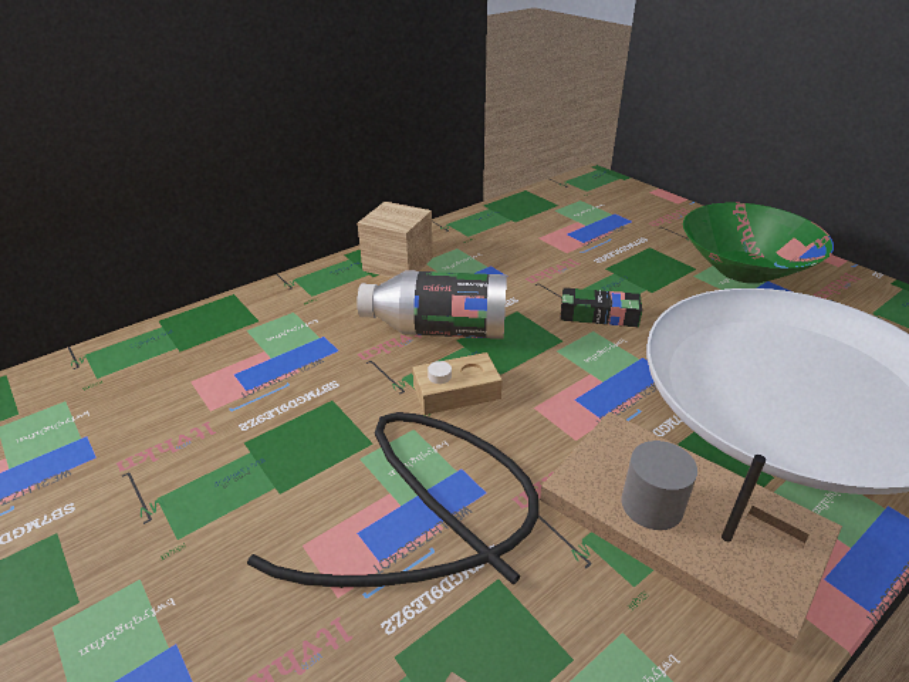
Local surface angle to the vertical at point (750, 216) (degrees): 42
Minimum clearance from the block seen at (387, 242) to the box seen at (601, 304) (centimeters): 15.3
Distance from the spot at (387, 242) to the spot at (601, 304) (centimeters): 21.6
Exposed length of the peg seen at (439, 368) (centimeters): 0.8
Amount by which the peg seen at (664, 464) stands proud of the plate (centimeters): 3.8
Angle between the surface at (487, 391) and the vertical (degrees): 0
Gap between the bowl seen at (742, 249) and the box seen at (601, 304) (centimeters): 8.1
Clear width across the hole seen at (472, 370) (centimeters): 1.8
